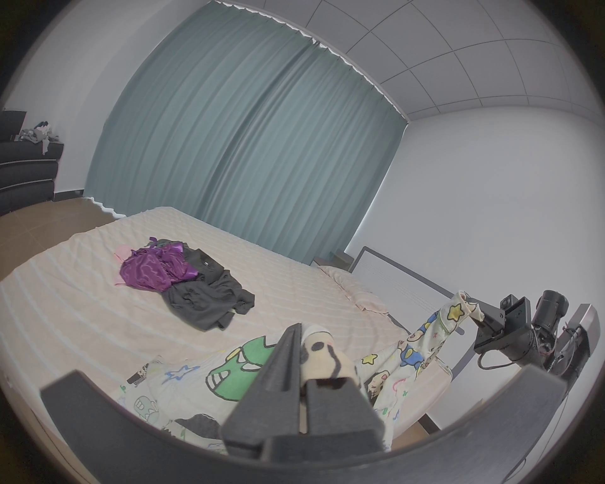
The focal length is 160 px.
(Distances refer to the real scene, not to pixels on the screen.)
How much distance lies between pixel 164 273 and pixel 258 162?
4.601 ft

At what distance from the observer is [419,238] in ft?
4.267

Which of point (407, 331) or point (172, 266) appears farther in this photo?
point (407, 331)

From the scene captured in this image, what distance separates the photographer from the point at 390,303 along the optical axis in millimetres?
1297

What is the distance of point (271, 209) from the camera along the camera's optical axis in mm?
1674

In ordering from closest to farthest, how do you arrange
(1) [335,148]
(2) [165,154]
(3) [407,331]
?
(3) [407,331], (2) [165,154], (1) [335,148]

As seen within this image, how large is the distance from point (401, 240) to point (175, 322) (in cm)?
175.6

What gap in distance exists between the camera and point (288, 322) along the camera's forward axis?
623 mm

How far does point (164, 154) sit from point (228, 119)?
2.341 ft

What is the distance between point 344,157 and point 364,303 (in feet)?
5.185

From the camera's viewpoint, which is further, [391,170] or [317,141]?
[391,170]

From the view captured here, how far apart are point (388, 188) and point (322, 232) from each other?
1.025 m

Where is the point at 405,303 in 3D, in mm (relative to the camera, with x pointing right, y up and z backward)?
(863, -517, -1172)

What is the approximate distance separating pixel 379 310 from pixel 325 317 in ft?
2.328

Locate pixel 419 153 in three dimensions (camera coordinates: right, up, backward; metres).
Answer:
(1.435, 1.074, -1.563)

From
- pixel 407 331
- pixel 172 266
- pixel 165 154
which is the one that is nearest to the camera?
pixel 172 266

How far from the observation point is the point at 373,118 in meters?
1.694

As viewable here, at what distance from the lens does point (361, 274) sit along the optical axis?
5.606 ft

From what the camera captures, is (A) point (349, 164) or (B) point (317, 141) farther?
(A) point (349, 164)

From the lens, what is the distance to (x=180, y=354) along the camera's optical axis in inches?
10.84

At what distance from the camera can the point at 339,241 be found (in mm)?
2092

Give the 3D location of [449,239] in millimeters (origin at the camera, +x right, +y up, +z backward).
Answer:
(1203, 19, -1043)

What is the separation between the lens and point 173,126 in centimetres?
111.4
